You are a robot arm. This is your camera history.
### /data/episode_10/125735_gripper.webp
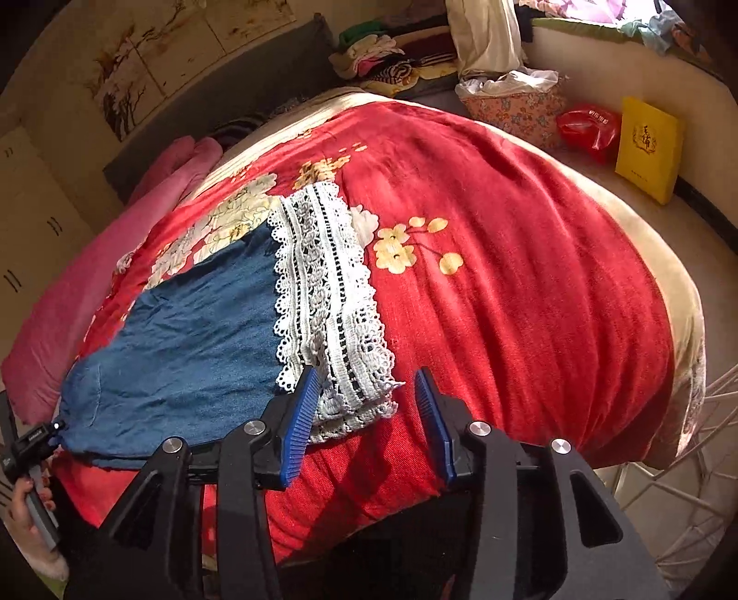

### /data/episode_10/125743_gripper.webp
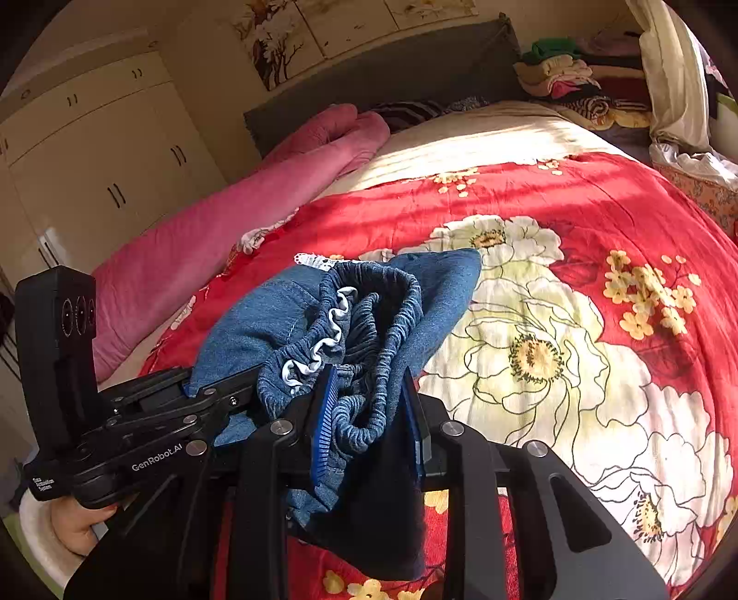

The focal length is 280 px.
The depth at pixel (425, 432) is 7.6 centimetres.
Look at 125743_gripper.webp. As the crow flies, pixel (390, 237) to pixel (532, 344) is 24.4 centimetres.
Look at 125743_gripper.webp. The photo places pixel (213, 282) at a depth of 53.0 centimetres.
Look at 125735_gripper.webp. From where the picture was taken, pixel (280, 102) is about 151.9 centimetres away.
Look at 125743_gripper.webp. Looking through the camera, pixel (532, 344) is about 17.5 centimetres away.
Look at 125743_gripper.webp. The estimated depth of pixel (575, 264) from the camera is 20.7 centimetres.
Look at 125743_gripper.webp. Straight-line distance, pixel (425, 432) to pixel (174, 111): 330.9 centimetres.
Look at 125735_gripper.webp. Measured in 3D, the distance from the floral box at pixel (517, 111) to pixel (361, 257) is 128.5 centimetres.
